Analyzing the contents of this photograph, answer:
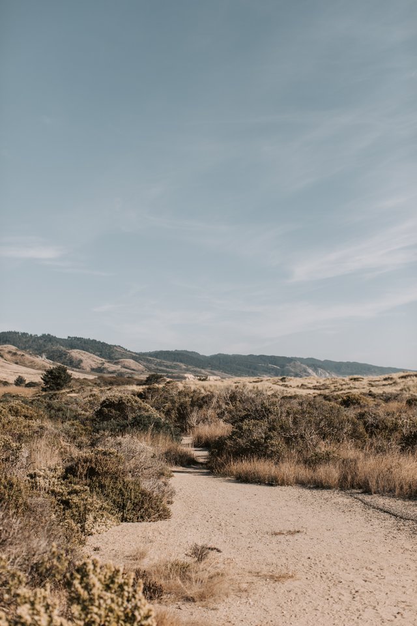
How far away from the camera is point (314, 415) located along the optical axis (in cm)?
1442

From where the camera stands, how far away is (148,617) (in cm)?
284

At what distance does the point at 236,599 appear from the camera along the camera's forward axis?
4492 millimetres

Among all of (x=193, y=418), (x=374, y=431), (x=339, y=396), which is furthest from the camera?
(x=339, y=396)

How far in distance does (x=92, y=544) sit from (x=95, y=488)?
1.31m

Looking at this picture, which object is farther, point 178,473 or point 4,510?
point 178,473

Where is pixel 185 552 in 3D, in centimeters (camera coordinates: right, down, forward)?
(-30, 310, 578)

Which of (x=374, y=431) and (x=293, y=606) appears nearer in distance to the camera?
(x=293, y=606)

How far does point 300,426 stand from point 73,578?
11.0 meters

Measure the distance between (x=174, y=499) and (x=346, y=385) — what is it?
3936 cm

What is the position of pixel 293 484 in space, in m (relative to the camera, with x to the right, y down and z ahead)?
(1.92, 3.87, 10.09)

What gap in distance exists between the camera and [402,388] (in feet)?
126

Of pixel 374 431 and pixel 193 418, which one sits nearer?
pixel 374 431

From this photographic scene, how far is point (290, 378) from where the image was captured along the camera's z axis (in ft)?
193

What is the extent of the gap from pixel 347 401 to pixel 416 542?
20.1 m

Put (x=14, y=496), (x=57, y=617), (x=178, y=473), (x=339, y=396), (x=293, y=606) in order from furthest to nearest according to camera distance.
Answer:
(x=339, y=396) → (x=178, y=473) → (x=14, y=496) → (x=293, y=606) → (x=57, y=617)

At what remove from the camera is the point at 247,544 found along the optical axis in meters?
6.25

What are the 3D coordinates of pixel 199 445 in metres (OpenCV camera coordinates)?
(-0.34, 4.81, 16.25)

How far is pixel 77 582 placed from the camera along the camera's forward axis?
113 inches

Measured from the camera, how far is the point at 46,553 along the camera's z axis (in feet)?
12.9

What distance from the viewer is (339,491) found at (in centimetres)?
942

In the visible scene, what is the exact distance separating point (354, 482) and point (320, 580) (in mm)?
5045

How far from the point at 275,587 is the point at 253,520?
2757mm
